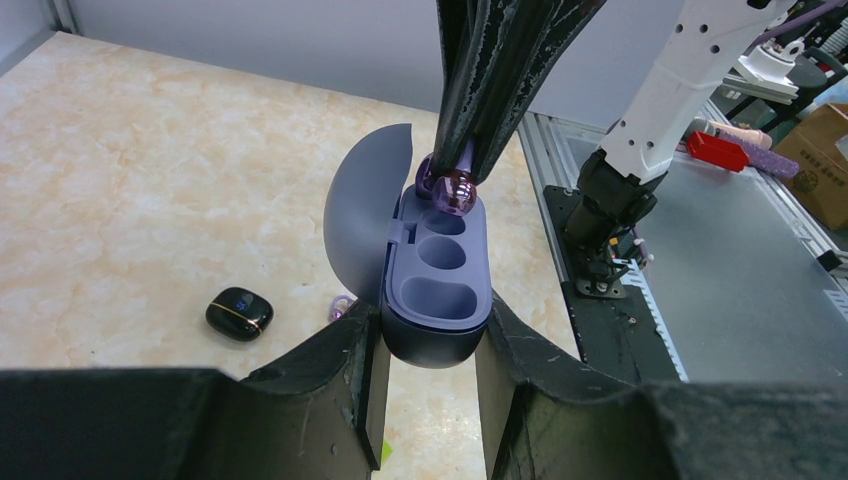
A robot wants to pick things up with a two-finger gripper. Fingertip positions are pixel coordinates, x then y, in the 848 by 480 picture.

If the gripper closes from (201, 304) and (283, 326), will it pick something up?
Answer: Yes

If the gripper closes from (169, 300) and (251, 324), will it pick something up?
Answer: No

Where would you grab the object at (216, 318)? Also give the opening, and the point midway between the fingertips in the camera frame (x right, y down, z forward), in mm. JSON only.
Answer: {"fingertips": [[218, 347], [261, 293]], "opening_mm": 63, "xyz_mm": [-175, 73, 396]}

